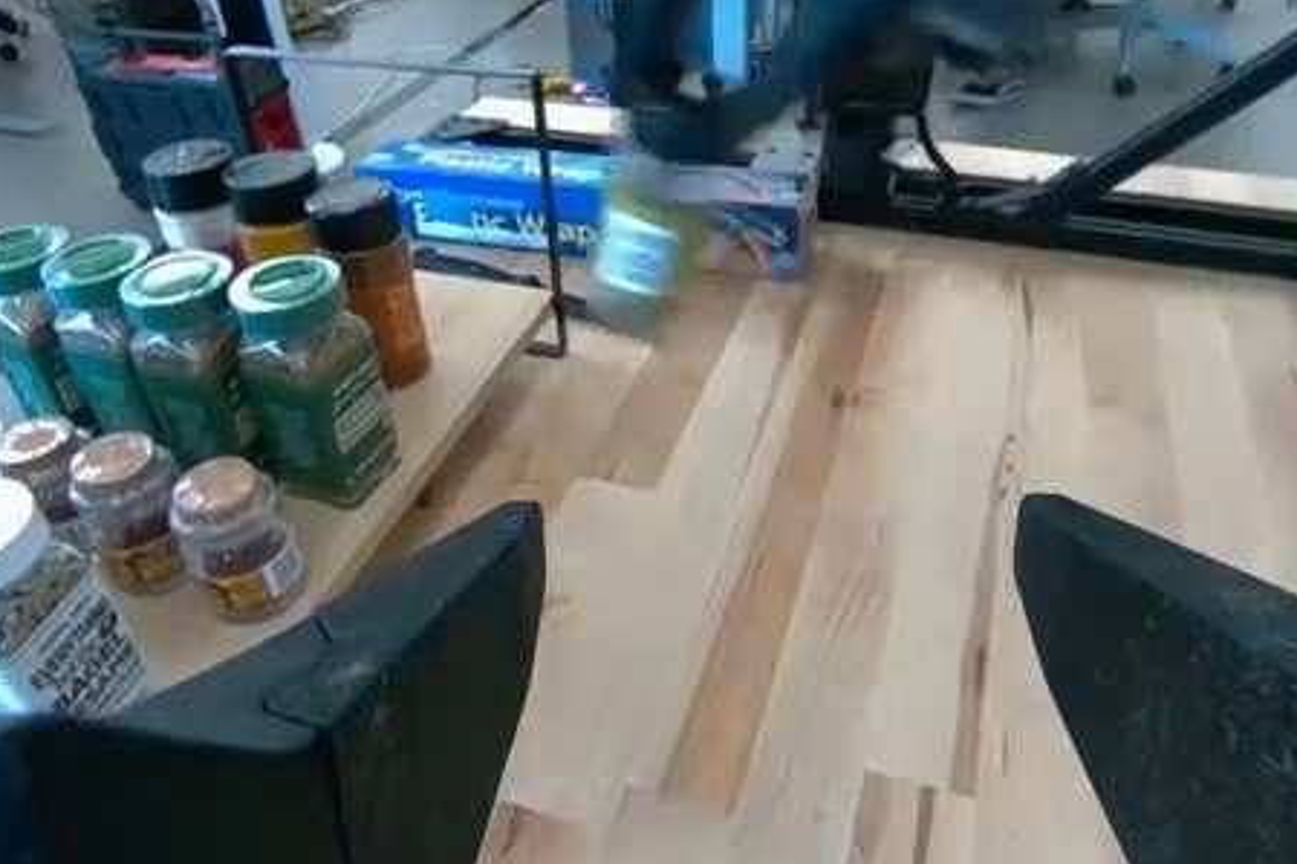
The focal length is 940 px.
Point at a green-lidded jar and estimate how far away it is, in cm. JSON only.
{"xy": [310, 342], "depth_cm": 38.0}
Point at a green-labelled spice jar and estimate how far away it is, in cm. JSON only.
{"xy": [1, 258], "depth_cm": 40.3}
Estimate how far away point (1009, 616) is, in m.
0.430
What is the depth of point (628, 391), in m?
0.572
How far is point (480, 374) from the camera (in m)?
0.509
